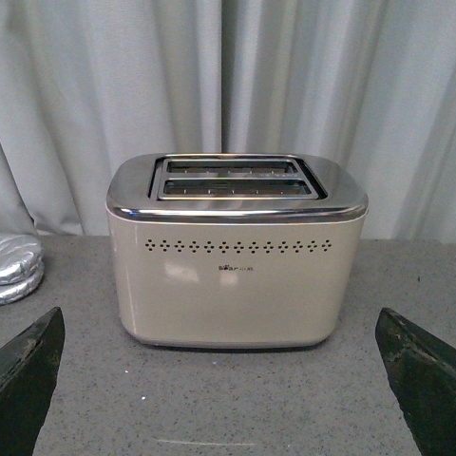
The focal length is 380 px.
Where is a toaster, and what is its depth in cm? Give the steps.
Location: (235, 244)
Edges: (112, 251), (354, 251)
Span in the image = 354 − 112 = 242 px
Actual span ≈ 22.9 cm
Distance from the camera = focal length × actual span ÷ span in the image = 380 × 22.9 ÷ 242 = 36.0 cm
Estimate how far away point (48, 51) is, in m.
0.521
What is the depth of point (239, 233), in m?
0.331
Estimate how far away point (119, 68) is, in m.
0.491
